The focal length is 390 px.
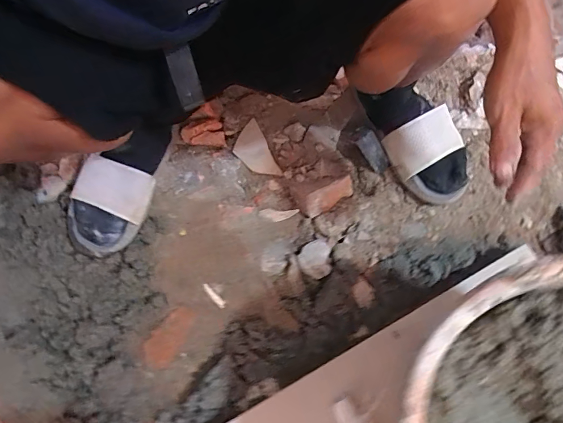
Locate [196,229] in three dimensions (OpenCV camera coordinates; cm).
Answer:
(-12.9, 2.8, 59.7)

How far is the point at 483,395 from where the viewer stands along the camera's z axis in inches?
13.38

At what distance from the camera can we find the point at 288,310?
1.796 ft

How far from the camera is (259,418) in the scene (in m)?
0.467

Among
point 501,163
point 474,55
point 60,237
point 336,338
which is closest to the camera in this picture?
point 501,163

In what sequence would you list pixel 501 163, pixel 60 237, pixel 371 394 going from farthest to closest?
pixel 60 237, pixel 371 394, pixel 501 163

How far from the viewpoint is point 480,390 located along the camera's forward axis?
0.341 meters

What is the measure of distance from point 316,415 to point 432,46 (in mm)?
423

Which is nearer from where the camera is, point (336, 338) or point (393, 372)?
point (393, 372)

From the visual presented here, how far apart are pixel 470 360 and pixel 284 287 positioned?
0.291 metres

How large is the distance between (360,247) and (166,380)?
32.3cm

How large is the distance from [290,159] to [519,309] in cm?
40.2

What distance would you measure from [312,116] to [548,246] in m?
0.412

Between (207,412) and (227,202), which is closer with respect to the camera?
(207,412)

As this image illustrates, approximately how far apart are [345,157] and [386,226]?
13.3 cm

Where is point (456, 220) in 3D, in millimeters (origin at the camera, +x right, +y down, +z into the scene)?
(261, 14, 589)

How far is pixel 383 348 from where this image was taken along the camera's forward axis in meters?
0.481

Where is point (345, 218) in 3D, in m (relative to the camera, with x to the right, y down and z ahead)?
(0.098, 0.010, 0.600)

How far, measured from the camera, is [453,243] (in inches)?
22.62

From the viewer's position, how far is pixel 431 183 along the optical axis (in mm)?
596

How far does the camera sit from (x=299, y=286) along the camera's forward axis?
0.564m

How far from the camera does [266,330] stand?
1.763 ft

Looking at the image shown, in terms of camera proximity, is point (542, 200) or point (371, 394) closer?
point (371, 394)
